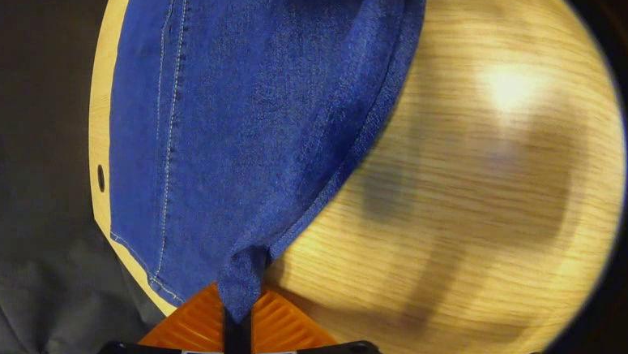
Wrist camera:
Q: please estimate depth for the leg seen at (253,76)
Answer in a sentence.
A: The z-distance from the camera to the leg seen at (253,76) is 12.4cm.
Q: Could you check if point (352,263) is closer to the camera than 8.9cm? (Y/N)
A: N
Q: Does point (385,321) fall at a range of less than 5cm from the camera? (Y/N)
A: N
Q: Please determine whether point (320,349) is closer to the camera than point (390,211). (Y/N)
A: Y
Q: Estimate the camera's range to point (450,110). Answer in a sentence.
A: Point (450,110) appears at a camera distance of 8.6cm.
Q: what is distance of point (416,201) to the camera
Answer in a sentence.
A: Seen from the camera, point (416,201) lies at a depth of 9.9cm.
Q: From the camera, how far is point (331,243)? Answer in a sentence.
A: From the lens, point (331,243) is about 12.1cm away.
